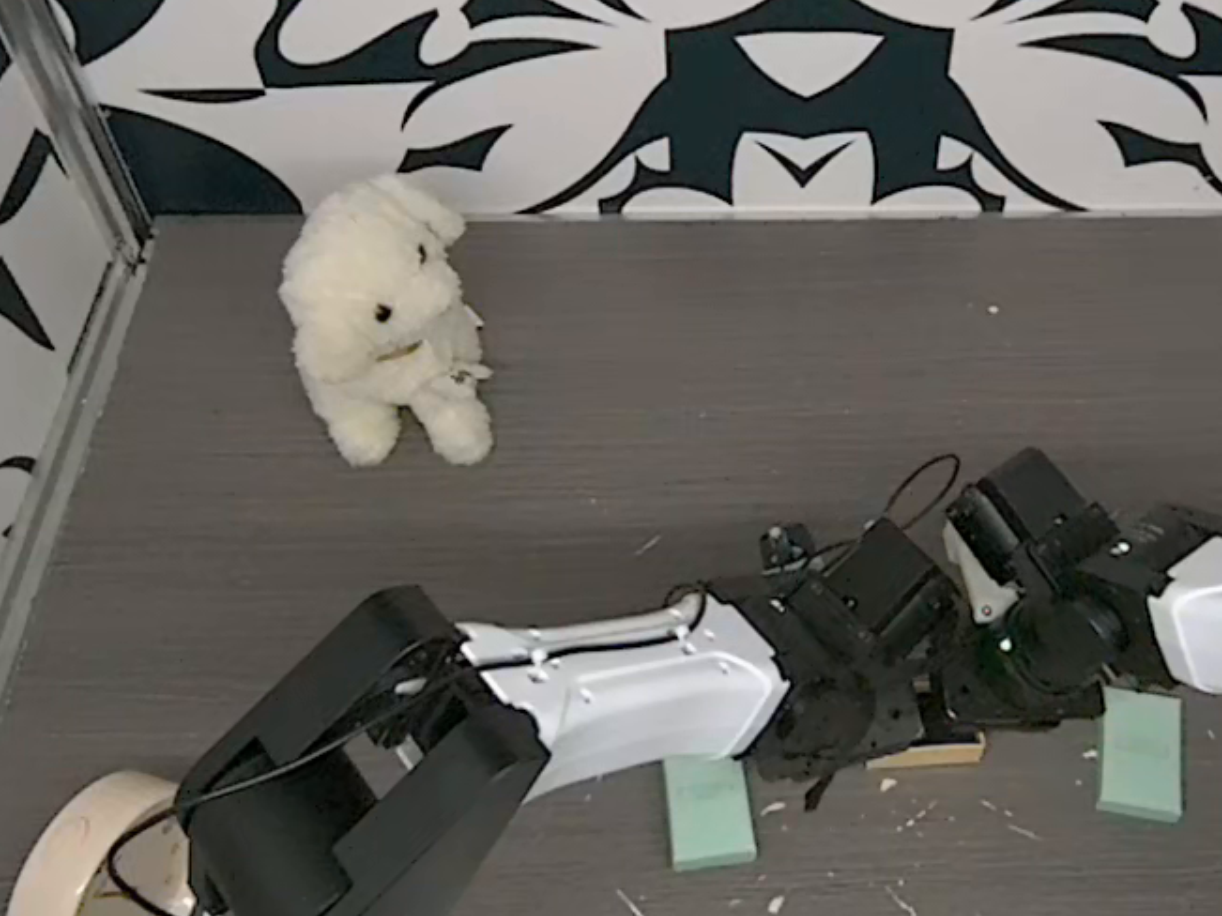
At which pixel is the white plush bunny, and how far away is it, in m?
(381, 329), 0.941 m
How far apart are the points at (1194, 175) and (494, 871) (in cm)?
94.0
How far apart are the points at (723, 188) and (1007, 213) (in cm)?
25.5
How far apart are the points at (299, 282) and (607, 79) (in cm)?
33.9
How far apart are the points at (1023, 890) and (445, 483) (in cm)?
49.6
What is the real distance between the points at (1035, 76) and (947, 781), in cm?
57.1
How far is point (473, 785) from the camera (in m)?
0.48
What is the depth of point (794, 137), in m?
1.22
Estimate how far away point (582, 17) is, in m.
1.12
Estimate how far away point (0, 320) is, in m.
1.09
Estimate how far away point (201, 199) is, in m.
1.25
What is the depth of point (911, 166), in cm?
123.7
